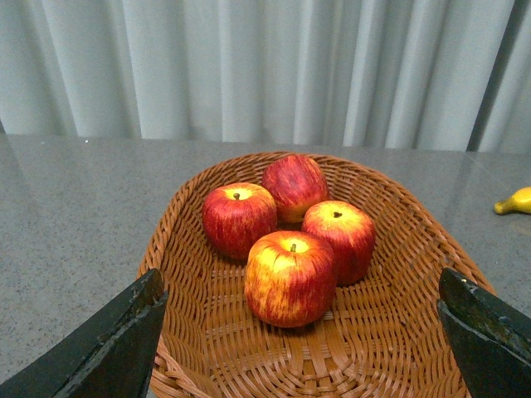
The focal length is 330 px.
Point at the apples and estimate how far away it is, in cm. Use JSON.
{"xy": [290, 278], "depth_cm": 22.6}
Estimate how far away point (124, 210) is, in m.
0.427
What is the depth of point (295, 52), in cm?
59.0
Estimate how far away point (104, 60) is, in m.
0.624
